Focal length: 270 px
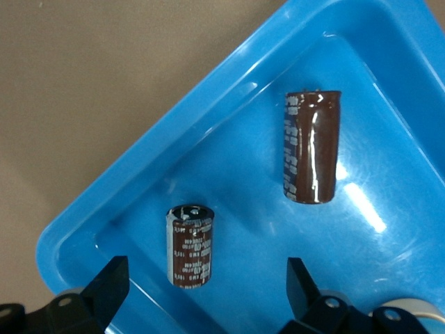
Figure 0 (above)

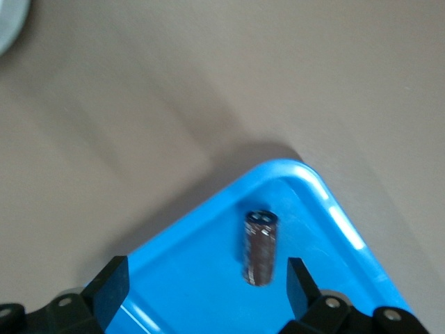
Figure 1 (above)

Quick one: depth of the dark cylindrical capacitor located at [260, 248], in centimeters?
22.4 centimeters.

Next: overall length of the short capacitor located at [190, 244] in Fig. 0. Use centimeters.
5.2 centimeters.

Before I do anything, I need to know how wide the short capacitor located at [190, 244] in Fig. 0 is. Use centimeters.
2.7 centimeters.

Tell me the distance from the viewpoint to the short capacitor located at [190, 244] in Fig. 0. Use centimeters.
15.8 centimeters.

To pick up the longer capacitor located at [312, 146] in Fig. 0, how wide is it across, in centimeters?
2.9 centimeters.

